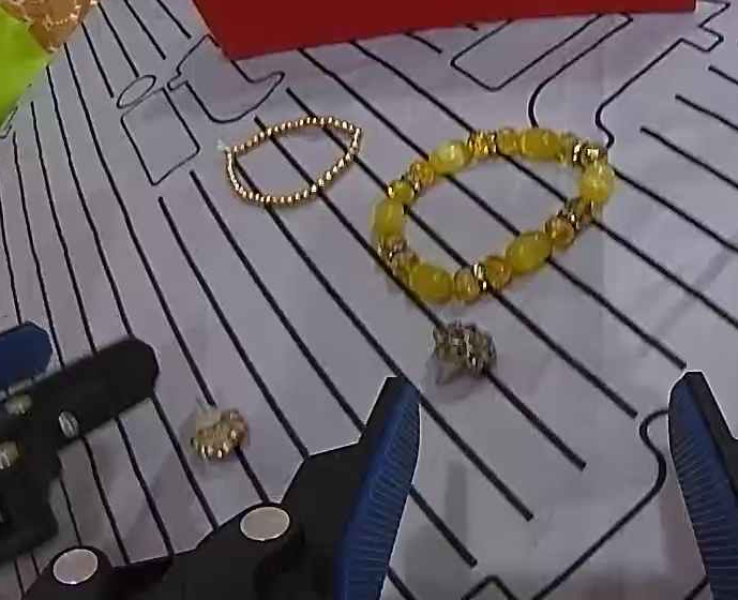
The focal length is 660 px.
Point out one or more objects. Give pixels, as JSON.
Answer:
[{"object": "yellow bead bracelet", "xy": [493, 214]}, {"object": "thin gold chain bracelet", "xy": [291, 160]}]

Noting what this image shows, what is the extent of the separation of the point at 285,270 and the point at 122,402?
0.08m

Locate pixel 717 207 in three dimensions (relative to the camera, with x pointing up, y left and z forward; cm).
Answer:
(2.6, -10.1, 17.4)

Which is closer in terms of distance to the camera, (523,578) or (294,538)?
(294,538)

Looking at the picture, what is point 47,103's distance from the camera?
39.4 cm

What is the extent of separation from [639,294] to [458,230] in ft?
0.20

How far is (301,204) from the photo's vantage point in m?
0.24

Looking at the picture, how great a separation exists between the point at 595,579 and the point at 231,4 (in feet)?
0.90

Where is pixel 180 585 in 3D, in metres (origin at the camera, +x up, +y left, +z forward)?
(-0.038, 0.027, 0.082)

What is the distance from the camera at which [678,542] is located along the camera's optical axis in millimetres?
136

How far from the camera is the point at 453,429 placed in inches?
6.96

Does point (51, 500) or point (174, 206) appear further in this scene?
point (174, 206)

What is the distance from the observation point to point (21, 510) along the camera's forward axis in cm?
11.8

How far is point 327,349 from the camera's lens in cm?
20.7

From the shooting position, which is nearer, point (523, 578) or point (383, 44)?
point (523, 578)

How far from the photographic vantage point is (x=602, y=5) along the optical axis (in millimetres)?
230

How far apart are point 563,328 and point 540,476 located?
4.3cm

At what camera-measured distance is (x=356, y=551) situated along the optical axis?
0.09 metres
